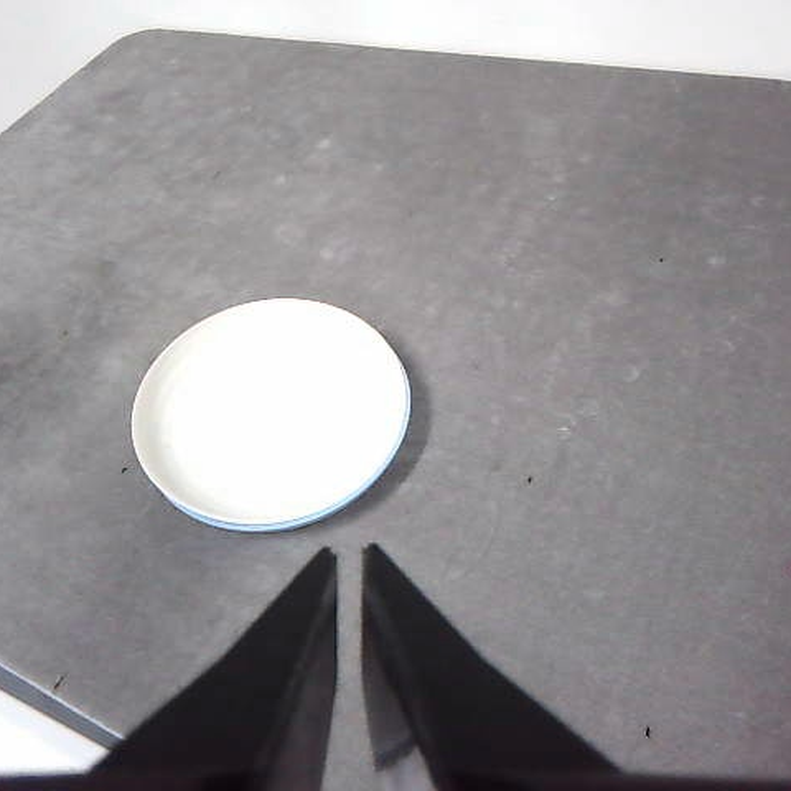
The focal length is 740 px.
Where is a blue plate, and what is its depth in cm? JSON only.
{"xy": [300, 521], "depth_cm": 49.3}
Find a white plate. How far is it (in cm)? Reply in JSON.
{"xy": [272, 409], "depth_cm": 56.1}
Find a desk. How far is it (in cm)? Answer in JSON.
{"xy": [597, 297], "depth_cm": 59.2}
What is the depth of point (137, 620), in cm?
48.7
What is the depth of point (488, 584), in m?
0.46
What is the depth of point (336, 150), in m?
0.78
